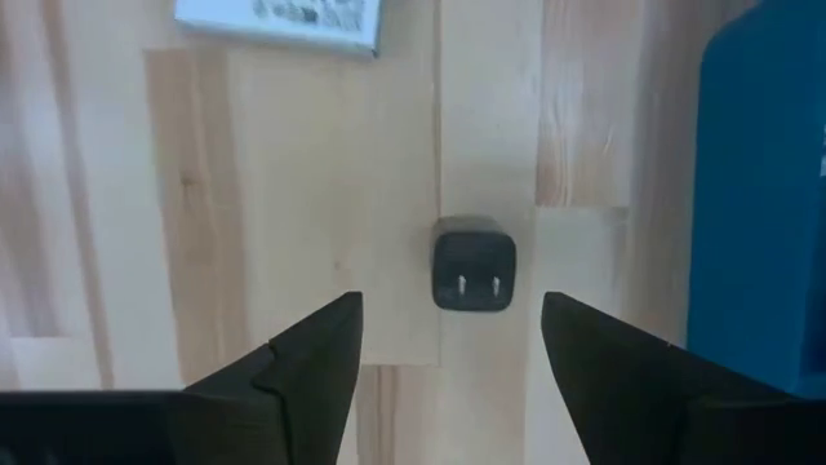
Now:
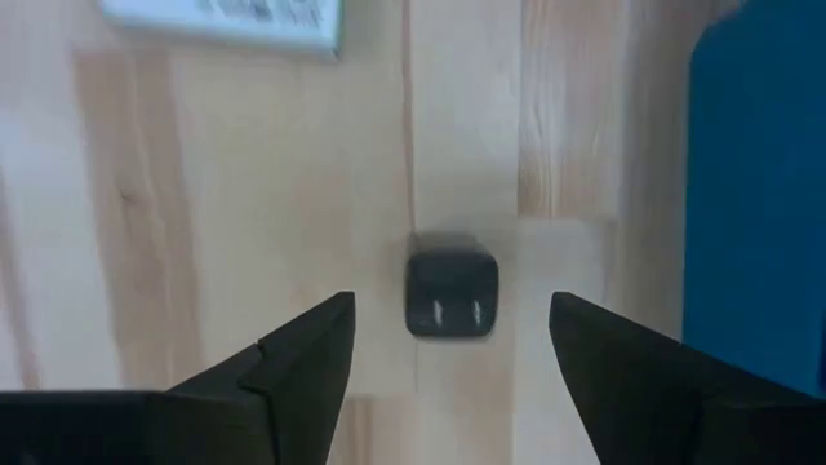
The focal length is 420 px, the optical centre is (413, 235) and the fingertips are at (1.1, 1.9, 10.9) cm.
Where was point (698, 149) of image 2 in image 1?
[707, 145]
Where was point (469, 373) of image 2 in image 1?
[488, 344]
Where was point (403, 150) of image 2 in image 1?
[431, 141]
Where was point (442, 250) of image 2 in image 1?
[464, 229]
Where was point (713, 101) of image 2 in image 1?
[721, 99]
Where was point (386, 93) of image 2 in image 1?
[418, 90]
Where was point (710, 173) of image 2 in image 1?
[716, 169]
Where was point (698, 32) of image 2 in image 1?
[712, 32]
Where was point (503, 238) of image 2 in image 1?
[521, 221]
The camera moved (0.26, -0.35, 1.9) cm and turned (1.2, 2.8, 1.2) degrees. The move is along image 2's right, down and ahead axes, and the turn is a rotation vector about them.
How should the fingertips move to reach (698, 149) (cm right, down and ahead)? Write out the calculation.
Match in image 1: (707, 145)
Lens distortion: small
With the camera's turn undone = (707, 145) rotated by (-1.2, -2.8, -1.2) degrees = (674, 151)
Shift in x = 674 − 698 = -24 px
Pixels from centre = 674 − 413 = 261 px
Depth = (focal length × move right − pixels from centre × move ahead) ÷ shift = (420 × 0.26 − 261 × 1.9) ÷ (-24) = (109.2 − 495.9) ÷ (-24) = -386.7 ÷ (-24) = 16.1 cm
Right of the camera ≈ 11.1 cm
Down from the camera ≈ -3.3 cm
Offset = (right, down, depth) − fingertips = (11.1, -3.3, 16.1) − (1.1, 1.9, 10.9) = (10.0, -5.2, 5.2) cm
Would closing now pinch that exact spot? no
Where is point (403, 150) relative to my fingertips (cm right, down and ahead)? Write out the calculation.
Match in image 1: (431, 141)
Lens distortion: small
With the camera's turn undone = (431, 141) rotated by (-1.2, -2.8, -1.2) degrees = (409, 150)
Shift in x = 409 − 403 = 6 px, too small to triangulate
Estimated depth ≈ 17.4 cm
Right of the camera = (x − centre x) × depth ÷ focal length = (403 − 413) × 17.4 ÷ 420 = -0.4 cm
Down from the camera = (y − centre y) × depth ÷ focal length = (150 − 235) × 17.4 ÷ 420 = -3.5 cm
Offset = (right, down, depth) − fingertips = (-0.4, -3.5, 17.4) − (1.1, 1.9, 10.9) = (-1.5, -5.4, 6.5) cm
Would closing now pinch that exact spot? no
